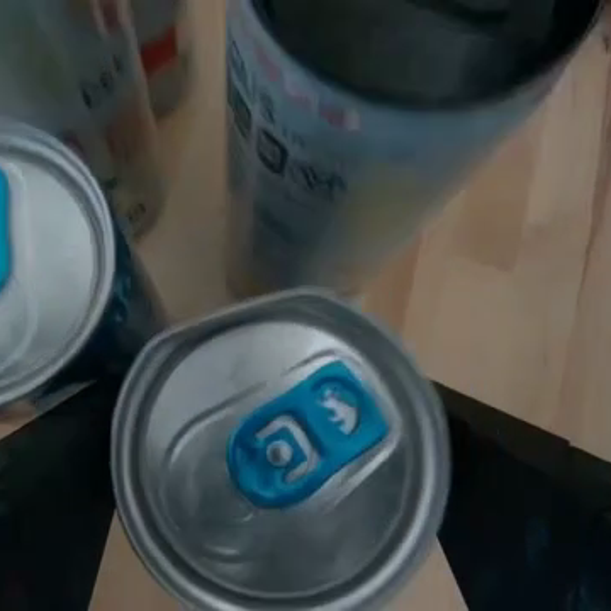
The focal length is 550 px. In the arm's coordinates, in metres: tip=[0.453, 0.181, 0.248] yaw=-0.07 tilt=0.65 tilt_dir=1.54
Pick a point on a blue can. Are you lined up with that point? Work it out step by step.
Blue can: at (275, 450)
Going straight down, the gripper lands at: (280, 407)
Error right in the picture ≈ -0.002 m
Error up in the picture ≈ -0.009 m
Picture right, in the arm's axes = (cos(yaw), sin(yaw)) = (cos(-0.07), sin(-0.07)) = (0.998, -0.070)
Picture up, in the arm's axes = (-sin(yaw), cos(yaw)) = (0.070, 0.998)
Move = error right · picture right + error up · picture up = -0.002 · (0.998, -0.070) + (-0.009) · (0.070, 0.998) = (-0.003, -0.009) m
New position = tip + move = (0.453, 0.181) + (-0.003, -0.009) = (0.450, 0.172) m
Length of the move = √((-0.003)² + (-0.009)²) = 0.009 m
Lined up (within 0.02 m)? 0.009 < 0.02, so yes
